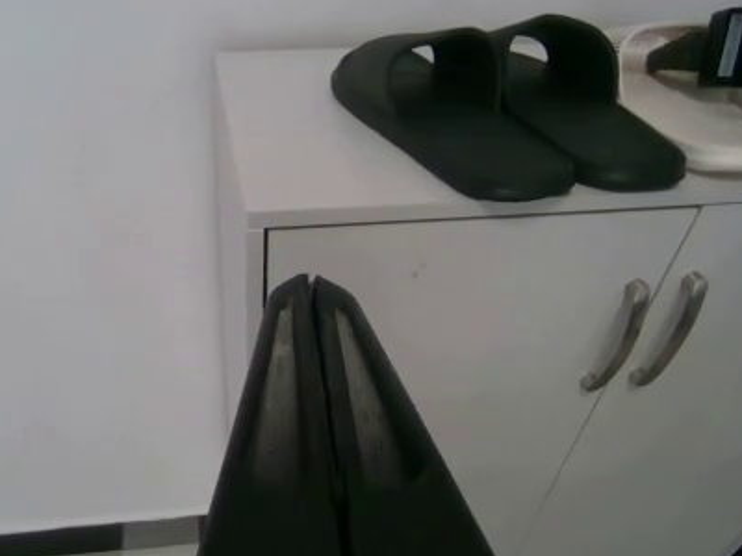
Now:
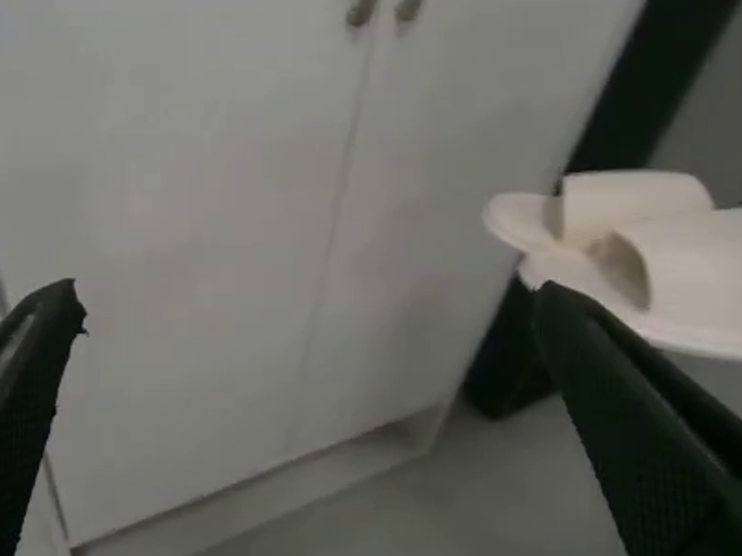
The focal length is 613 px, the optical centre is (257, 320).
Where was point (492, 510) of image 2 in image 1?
out of view
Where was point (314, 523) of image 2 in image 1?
out of view
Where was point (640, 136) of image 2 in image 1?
out of view
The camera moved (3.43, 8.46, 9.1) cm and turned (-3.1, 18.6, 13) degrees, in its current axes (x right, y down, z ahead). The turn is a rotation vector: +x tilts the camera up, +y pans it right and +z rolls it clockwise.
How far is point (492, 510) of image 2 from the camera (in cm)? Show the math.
Same point in image 1: out of view, so can't triangulate
Depth: about 64.8 cm
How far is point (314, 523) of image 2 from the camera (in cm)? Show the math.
Same point in image 1: out of view, so can't triangulate
Depth: about 60.4 cm
